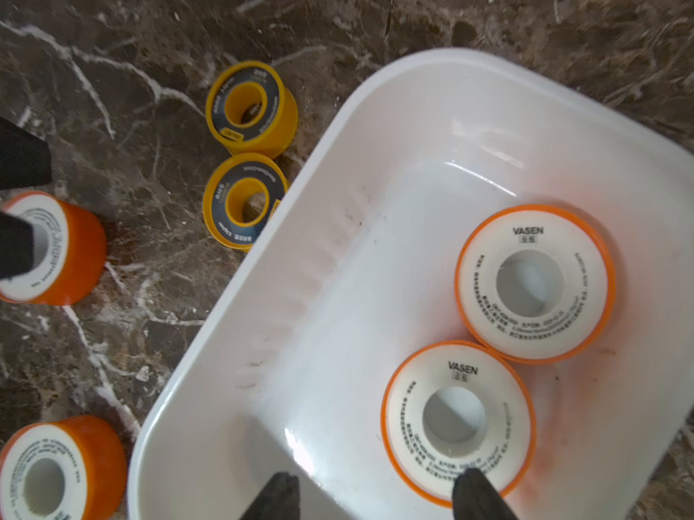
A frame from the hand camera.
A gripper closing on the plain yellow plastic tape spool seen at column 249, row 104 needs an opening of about 5.3 cm.
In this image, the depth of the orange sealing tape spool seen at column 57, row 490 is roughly 20.5 cm.
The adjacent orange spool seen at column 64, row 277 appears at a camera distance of 21.8 cm.
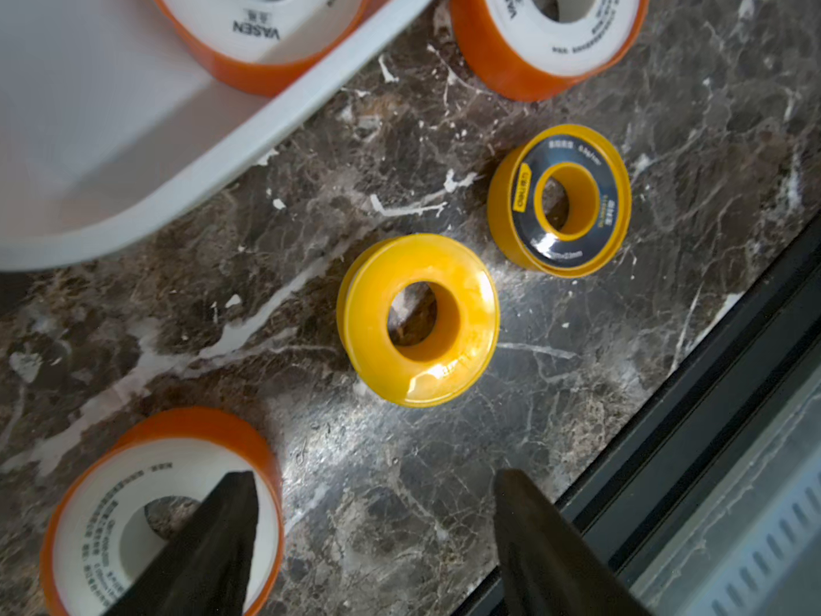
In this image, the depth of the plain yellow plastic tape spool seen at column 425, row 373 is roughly 14.0 cm.
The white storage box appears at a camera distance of 12.9 cm.
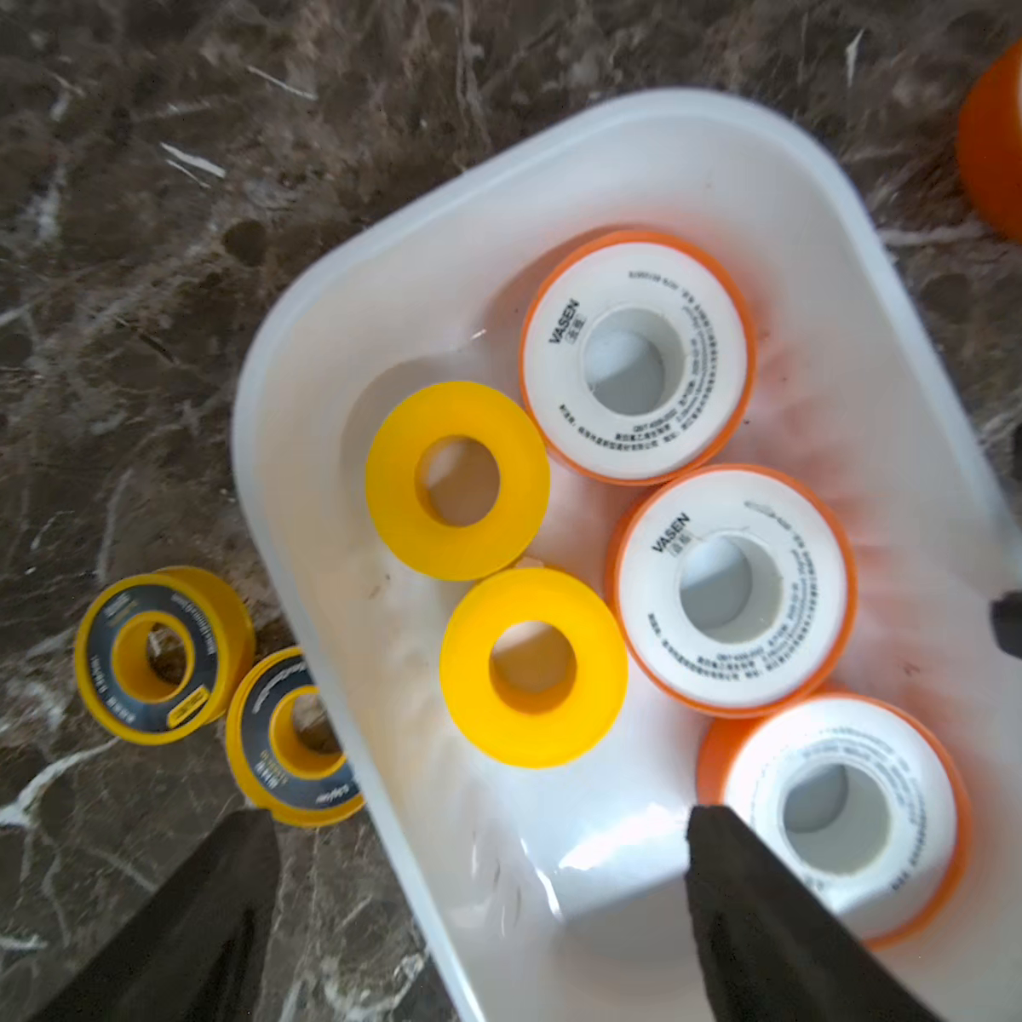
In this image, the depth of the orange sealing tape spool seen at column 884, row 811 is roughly 17.2 cm.
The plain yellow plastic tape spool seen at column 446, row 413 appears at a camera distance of 17.7 cm.
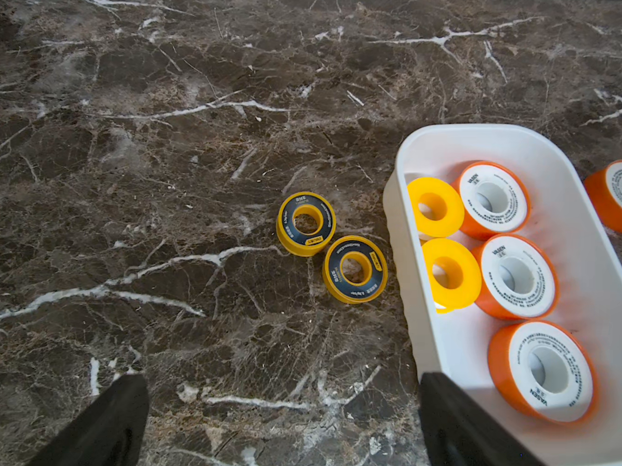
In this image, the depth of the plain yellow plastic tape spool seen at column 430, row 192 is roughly 29.8 cm.
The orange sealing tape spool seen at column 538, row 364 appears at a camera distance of 26.7 cm.
